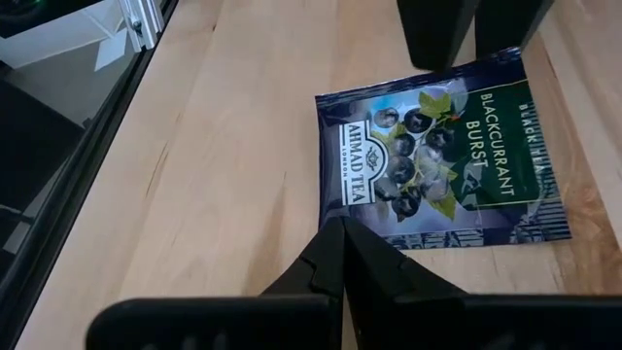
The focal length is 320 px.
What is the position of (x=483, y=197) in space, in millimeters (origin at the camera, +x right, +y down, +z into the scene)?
(60, 8, 113)

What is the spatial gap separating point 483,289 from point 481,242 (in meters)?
0.016

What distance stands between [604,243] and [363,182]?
0.082 m

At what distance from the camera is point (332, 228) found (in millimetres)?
94

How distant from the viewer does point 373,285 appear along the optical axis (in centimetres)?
6.7

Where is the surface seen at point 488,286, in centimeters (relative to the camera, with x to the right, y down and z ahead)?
(5.9, 3.8, 10.6)

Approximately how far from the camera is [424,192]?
12.0 cm

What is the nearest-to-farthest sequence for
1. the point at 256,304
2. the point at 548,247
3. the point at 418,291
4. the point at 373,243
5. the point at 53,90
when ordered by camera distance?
the point at 256,304, the point at 418,291, the point at 373,243, the point at 548,247, the point at 53,90

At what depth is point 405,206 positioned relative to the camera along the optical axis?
0.396ft

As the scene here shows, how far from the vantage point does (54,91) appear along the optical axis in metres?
2.420

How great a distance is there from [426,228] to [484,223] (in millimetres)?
20

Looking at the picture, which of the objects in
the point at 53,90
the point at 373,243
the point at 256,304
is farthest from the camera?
the point at 53,90

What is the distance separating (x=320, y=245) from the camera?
0.264 feet

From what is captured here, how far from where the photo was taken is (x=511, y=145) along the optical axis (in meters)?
0.116

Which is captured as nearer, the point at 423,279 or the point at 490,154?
the point at 423,279

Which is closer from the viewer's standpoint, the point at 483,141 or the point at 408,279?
the point at 408,279

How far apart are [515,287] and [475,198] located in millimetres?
32

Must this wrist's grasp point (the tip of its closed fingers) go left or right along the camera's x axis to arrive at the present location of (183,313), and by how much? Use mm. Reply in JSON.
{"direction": "left", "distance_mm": 25}

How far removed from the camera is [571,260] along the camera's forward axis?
102 millimetres

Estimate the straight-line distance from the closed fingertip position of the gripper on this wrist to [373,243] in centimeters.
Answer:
2.8

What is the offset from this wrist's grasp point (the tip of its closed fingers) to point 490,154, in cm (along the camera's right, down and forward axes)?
(5.4, -2.6, 0.7)

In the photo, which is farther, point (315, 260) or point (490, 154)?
point (490, 154)

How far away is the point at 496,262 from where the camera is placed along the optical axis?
0.108 m

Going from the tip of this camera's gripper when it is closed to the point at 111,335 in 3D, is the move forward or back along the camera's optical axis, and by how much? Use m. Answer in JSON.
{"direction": "back", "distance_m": 0.075}

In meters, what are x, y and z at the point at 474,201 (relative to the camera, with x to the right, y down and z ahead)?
(0.058, 0.010, 0.113)

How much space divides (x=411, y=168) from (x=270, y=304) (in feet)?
0.330

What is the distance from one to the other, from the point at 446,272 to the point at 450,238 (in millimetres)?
12
